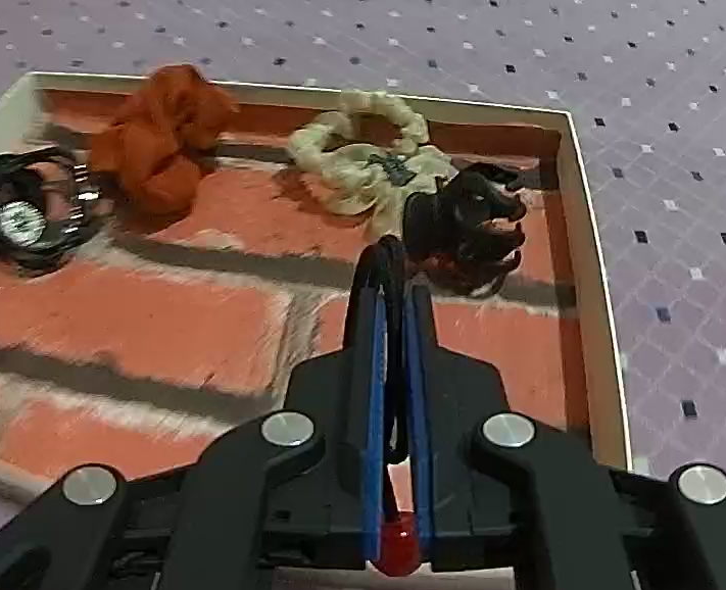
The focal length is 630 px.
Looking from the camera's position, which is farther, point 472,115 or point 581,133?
point 581,133

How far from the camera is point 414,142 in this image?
315 mm

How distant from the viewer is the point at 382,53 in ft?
1.362

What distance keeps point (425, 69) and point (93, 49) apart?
0.259 metres

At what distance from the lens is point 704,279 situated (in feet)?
0.943

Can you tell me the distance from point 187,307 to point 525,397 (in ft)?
0.489

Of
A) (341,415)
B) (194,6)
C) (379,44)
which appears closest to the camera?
(341,415)

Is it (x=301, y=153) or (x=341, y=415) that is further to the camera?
(x=301, y=153)

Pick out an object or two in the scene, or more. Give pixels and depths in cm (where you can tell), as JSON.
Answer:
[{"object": "white-rimmed tray", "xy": [601, 350], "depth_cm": 23.3}, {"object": "red bead", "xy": [397, 549]}]

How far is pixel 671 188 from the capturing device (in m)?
0.331

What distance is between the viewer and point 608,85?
397 mm

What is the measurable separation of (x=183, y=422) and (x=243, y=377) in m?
0.031

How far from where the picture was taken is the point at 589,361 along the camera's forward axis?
0.805 ft

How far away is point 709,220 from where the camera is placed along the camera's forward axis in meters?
0.313

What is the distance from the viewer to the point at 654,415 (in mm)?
241

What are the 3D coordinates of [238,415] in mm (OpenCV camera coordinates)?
(-48, 49, 242)

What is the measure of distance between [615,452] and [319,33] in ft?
1.182

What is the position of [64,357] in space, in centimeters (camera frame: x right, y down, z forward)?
(-12.9, 3.3, 25.5)
